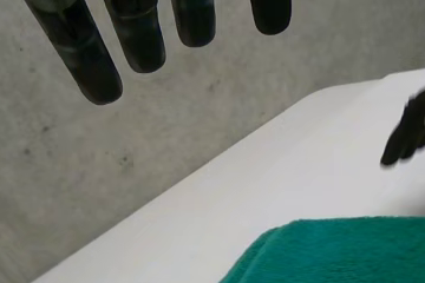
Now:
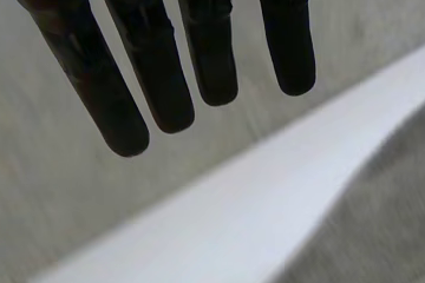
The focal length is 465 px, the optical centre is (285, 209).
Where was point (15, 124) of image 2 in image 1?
out of view
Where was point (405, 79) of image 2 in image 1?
[172, 211]
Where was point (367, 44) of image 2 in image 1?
[139, 173]
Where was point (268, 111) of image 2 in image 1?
[29, 253]
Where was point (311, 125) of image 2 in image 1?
[76, 266]
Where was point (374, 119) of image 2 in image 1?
[132, 264]
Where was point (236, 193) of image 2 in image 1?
out of view
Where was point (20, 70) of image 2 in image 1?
out of view
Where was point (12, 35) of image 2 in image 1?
out of view
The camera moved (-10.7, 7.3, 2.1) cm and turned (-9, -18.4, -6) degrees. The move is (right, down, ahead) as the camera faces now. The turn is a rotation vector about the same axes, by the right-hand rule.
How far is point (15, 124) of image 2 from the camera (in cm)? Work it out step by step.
In image 1: out of view, so can't triangulate
Depth ≈ 55.8 cm
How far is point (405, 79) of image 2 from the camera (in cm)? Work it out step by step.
In image 1: (172, 211)
Lens distortion: small
Without the rotation = (172, 211) rotated by (9, 18.4, 6) degrees = (327, 134)
Disparity in x = 327 − 405 = -78 px
Pixels from centre = 327 − 285 = 42 px
Depth = (focal length × move right − pixels from centre × move ahead) / disparity = (465 × (-10.7) − 42 × 2.1) / (-78) = (-4975.5 − 88.2) / (-78) = -5063.7 / (-78) = 64.9 cm
